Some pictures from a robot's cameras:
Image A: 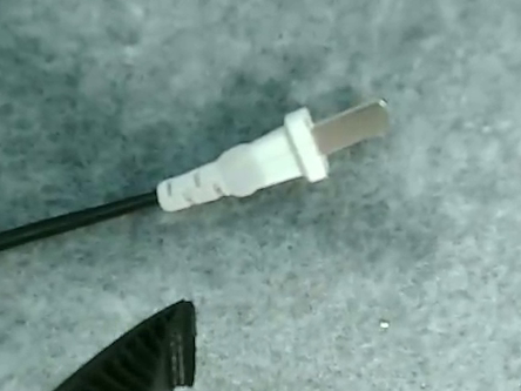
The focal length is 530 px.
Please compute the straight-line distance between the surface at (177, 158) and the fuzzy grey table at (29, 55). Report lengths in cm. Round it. 4 centimetres
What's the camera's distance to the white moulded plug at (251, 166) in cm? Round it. 11 centimetres
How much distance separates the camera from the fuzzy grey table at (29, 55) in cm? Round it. 12 centimetres
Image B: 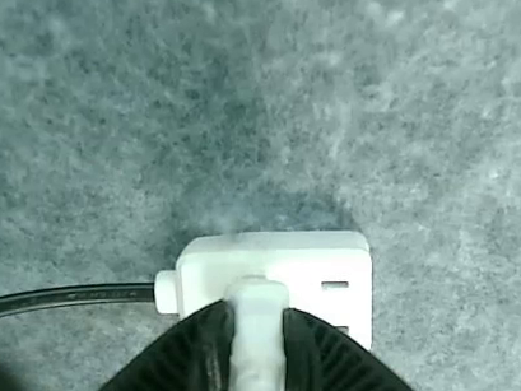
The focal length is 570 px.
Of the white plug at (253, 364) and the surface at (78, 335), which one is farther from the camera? The surface at (78, 335)
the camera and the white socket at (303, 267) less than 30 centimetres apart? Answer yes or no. Yes
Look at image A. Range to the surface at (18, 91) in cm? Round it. 12 centimetres
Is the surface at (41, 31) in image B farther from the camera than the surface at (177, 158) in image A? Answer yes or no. Yes
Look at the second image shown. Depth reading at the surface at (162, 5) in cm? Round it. 14 centimetres
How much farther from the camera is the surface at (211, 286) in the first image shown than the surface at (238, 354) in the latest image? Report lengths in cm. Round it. 2 centimetres
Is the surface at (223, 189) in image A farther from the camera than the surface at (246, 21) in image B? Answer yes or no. No
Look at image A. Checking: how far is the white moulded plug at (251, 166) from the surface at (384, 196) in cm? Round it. 4 centimetres
